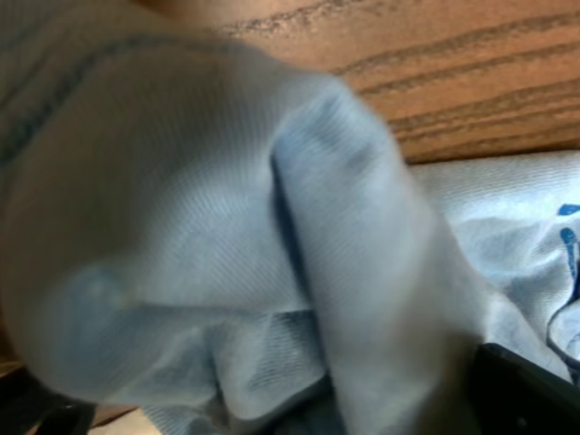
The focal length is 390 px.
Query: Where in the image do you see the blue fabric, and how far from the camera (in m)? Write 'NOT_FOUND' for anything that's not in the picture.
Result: (204, 242), 0.06m
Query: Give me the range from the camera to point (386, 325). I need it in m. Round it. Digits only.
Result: 0.08
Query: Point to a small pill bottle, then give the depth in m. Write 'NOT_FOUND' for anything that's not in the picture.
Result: NOT_FOUND
